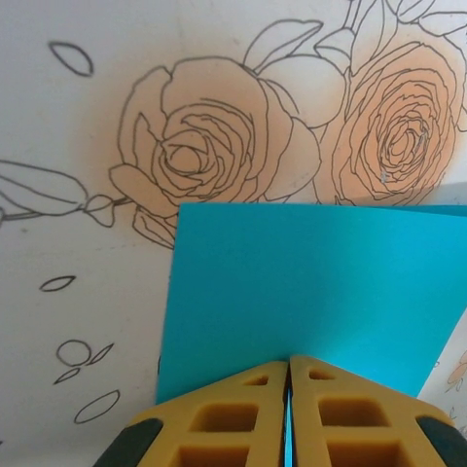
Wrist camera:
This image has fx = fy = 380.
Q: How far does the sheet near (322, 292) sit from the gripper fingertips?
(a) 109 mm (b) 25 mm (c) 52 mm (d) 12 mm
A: b
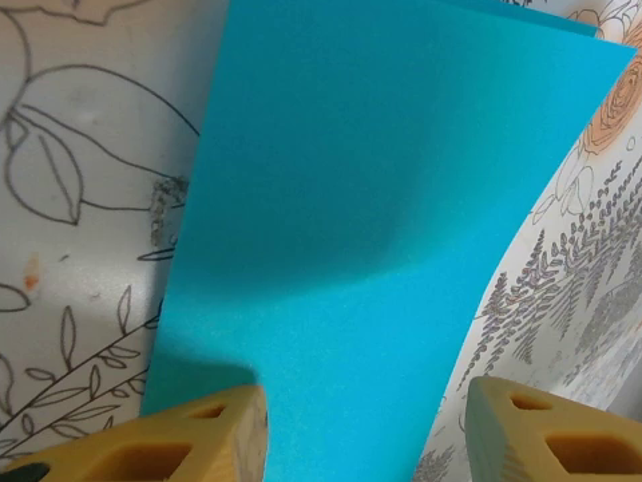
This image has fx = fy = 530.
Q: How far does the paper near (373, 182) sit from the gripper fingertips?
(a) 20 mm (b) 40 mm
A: b
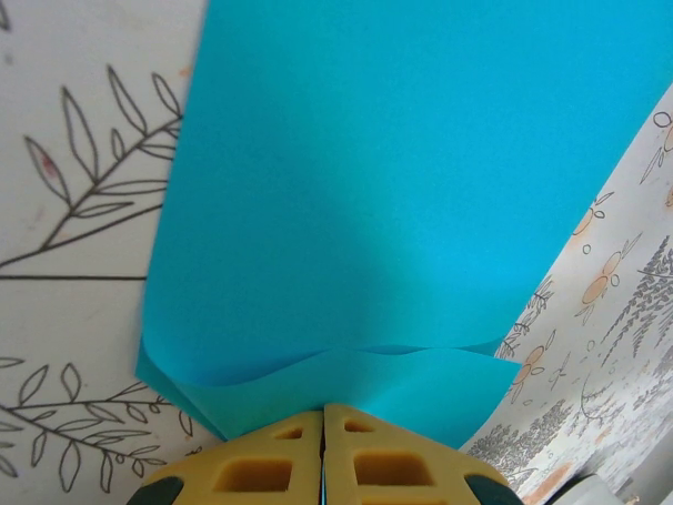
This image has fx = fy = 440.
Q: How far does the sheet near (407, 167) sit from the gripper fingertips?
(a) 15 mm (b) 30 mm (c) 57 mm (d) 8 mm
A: c
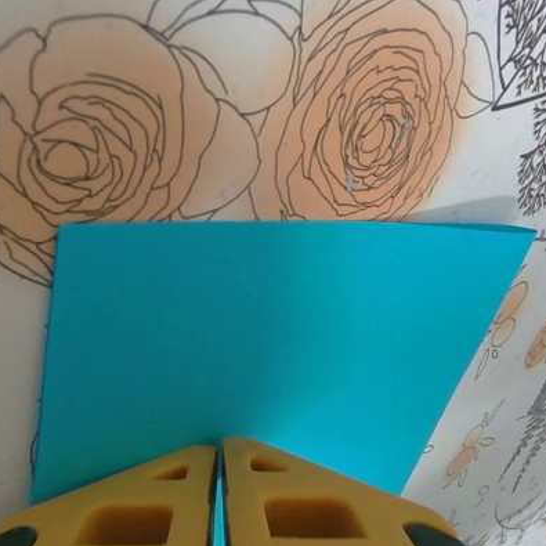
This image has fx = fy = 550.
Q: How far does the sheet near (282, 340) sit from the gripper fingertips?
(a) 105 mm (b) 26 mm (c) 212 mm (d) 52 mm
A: b
